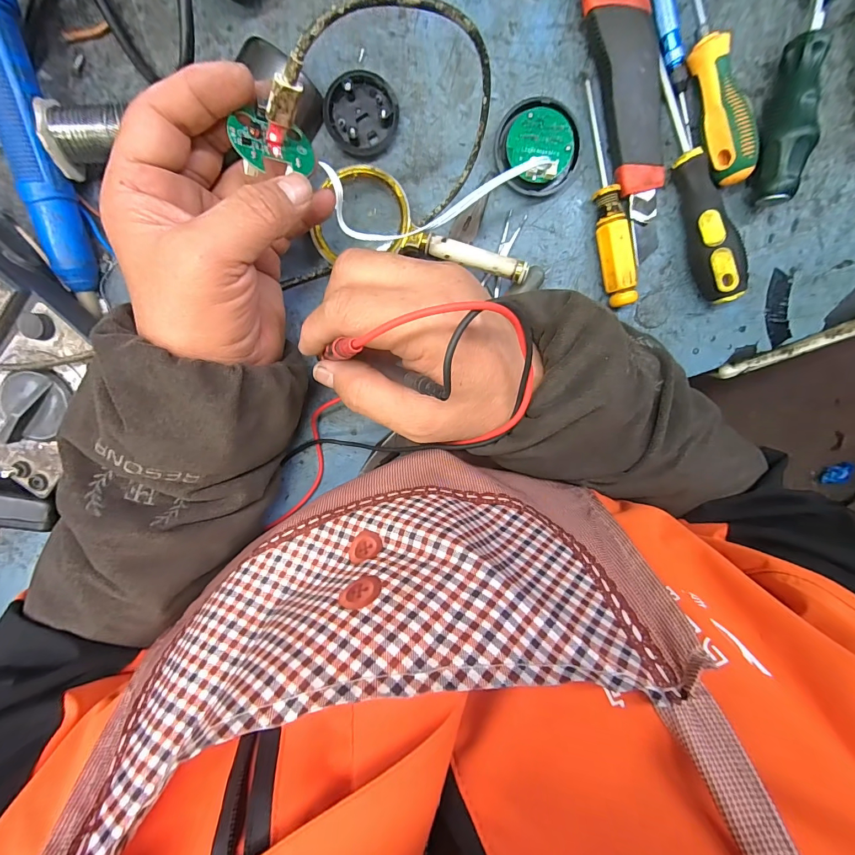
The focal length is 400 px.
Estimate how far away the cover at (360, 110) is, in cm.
26.4
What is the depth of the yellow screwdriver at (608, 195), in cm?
27.3
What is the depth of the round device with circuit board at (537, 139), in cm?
26.8
